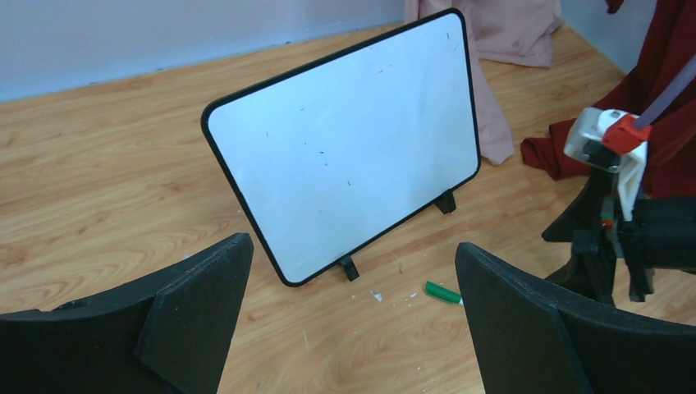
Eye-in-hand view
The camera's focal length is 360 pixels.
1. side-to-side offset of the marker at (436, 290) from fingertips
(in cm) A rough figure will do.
right: 9 cm
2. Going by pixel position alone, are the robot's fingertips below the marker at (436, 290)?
no
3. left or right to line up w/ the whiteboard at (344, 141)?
left
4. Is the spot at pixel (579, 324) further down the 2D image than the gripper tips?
yes
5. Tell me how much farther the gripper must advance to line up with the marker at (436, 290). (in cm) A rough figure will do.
about 10 cm
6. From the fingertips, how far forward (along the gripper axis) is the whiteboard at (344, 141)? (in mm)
about 194 mm
